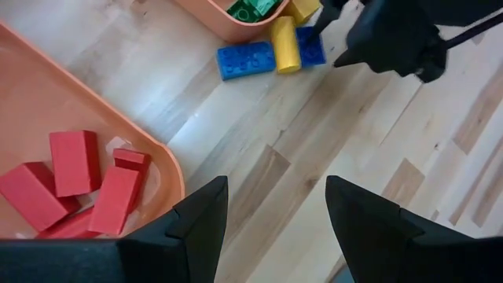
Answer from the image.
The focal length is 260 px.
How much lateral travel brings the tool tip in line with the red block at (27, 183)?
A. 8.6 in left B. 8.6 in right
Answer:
A
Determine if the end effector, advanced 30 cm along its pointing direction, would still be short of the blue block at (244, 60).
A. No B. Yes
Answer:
A
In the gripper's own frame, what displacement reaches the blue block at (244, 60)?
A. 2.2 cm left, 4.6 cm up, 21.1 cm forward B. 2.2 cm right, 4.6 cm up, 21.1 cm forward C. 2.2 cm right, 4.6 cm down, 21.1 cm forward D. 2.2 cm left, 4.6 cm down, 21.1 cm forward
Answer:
A
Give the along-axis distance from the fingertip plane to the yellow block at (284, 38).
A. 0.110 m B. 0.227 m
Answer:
B
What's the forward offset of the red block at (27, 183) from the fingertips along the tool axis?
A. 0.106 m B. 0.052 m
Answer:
A
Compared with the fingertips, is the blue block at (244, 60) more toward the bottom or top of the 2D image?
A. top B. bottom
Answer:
A
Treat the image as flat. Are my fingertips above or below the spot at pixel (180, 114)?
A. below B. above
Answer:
A
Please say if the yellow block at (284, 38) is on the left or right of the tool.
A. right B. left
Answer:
A
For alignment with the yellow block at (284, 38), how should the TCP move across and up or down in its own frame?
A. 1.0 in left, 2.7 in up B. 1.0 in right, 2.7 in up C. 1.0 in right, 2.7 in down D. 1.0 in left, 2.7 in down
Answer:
B
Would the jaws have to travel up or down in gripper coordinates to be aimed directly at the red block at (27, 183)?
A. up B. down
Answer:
B
